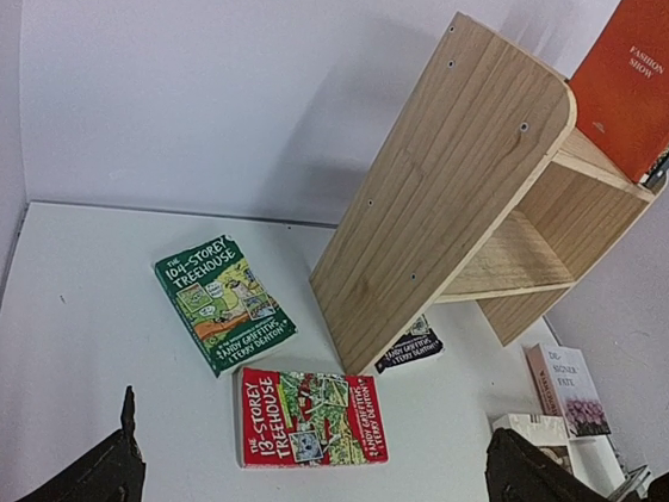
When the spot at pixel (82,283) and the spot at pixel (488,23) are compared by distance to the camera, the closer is the spot at pixel (82,283).
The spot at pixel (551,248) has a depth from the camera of 0.698 meters.
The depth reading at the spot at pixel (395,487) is 0.487 meters.
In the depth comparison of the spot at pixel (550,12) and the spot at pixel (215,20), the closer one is the spot at pixel (215,20).
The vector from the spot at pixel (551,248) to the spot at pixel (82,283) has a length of 0.797 meters.
